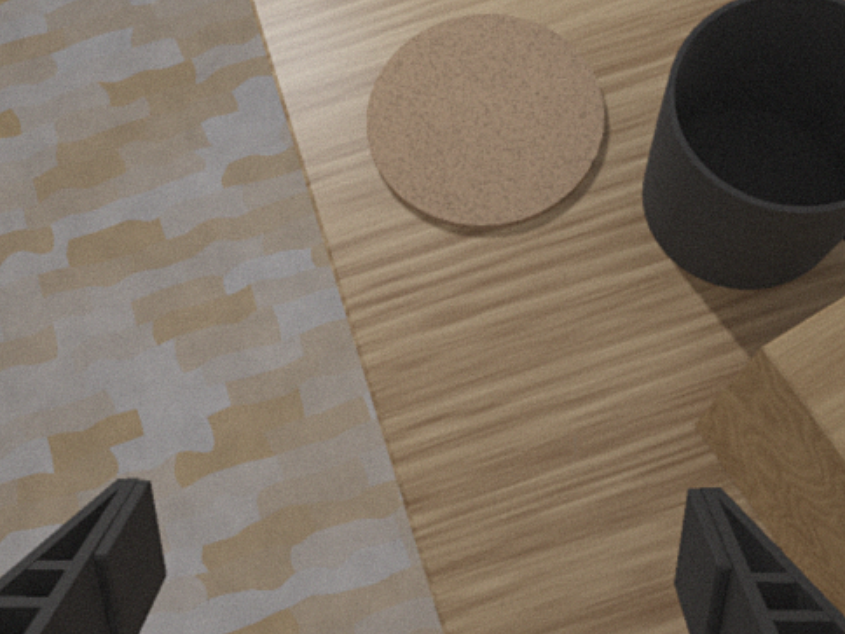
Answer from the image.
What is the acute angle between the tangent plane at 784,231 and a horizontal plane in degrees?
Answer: 89
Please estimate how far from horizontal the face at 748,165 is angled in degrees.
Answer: 0
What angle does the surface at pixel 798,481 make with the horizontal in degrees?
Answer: 90
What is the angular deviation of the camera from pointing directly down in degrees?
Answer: 20
